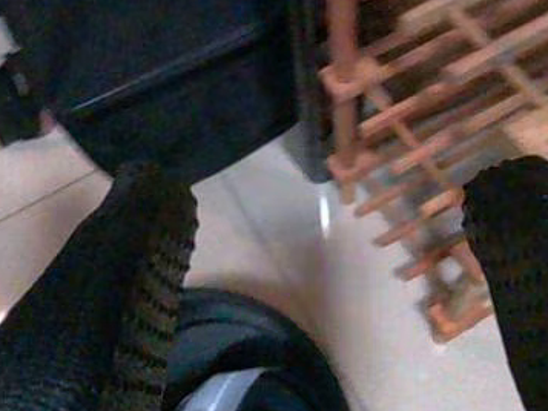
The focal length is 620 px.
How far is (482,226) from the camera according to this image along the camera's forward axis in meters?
0.10

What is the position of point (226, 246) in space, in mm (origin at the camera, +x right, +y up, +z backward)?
(-59, -48, -775)

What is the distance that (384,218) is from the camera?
2.511ft

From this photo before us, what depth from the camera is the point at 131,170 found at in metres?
0.10

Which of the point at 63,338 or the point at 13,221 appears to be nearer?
the point at 63,338

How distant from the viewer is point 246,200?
2.611ft

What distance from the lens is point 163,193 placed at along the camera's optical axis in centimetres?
9.2

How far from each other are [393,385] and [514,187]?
639 millimetres

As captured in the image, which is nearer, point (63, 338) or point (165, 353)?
point (63, 338)

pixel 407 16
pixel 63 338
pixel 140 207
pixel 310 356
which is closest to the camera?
pixel 63 338

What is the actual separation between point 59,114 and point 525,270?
0.58 metres

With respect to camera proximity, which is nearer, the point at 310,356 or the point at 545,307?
the point at 545,307

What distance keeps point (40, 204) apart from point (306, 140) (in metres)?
0.37

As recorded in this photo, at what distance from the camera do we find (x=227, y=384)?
664 mm

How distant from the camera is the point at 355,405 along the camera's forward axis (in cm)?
68.8

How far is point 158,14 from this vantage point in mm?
645

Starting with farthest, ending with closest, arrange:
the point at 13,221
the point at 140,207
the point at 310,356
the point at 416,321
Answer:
the point at 13,221, the point at 416,321, the point at 310,356, the point at 140,207

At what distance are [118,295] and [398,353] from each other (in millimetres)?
667

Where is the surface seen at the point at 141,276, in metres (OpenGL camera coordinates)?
(-0.016, -0.008, -0.076)

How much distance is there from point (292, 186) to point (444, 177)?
0.33 metres

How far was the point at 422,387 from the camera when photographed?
68.5 cm

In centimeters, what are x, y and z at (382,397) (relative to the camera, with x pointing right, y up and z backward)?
(11.7, -20.5, -68.7)

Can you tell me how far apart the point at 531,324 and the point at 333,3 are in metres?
0.39
